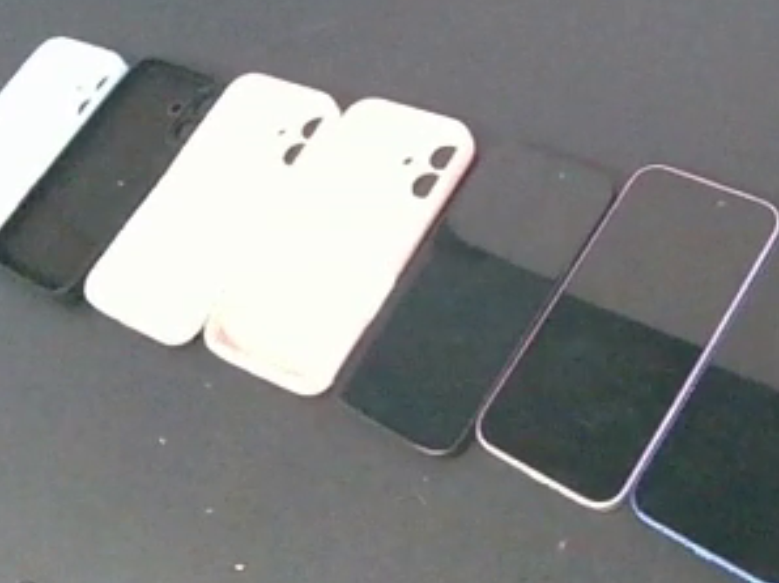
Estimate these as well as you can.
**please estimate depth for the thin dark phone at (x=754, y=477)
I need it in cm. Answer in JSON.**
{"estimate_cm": 38.1}

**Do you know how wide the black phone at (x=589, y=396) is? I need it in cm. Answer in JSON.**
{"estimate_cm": 6.7}

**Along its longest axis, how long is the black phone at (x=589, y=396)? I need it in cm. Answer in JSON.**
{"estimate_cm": 14.9}

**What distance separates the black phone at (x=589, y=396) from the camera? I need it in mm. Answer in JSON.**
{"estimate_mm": 415}

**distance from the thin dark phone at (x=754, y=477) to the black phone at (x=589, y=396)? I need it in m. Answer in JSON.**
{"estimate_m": 0.073}

